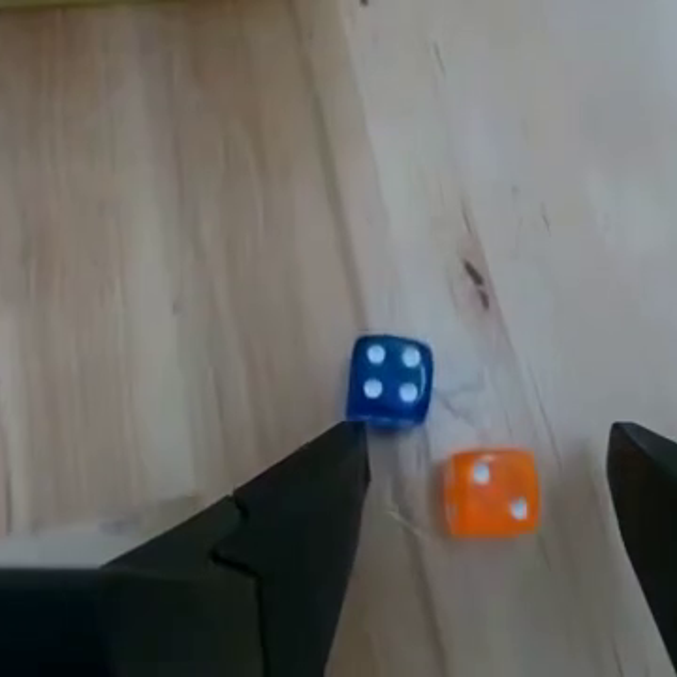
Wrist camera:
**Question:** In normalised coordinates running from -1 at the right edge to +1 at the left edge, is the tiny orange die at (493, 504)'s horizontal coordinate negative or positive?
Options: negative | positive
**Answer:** negative

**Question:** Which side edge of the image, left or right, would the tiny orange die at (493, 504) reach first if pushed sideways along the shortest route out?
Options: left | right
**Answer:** right

